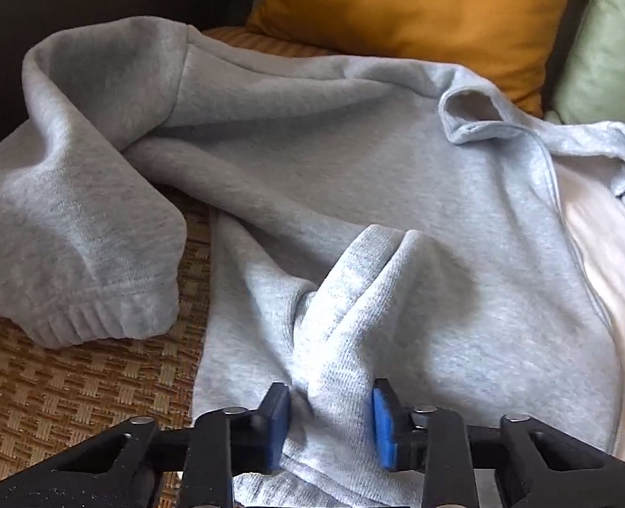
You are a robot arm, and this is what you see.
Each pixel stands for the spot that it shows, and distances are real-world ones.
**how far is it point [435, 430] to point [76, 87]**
approx 25.5 centimeters

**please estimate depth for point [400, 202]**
Approximately 28.6 centimeters.

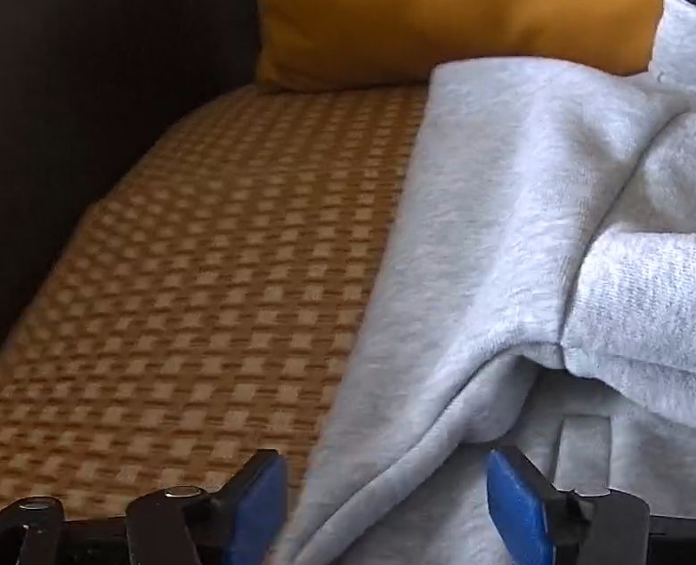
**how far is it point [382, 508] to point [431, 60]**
approx 36.1 centimeters

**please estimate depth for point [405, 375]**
Approximately 22.7 centimeters.

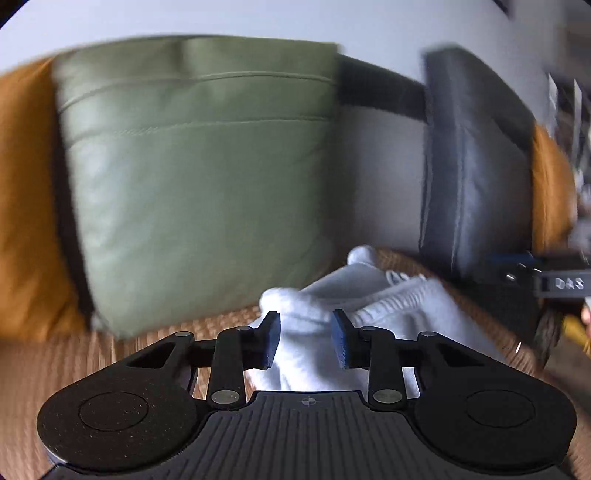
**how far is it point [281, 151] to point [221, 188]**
approx 8.8 centimeters

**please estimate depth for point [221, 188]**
Approximately 30.3 centimeters.

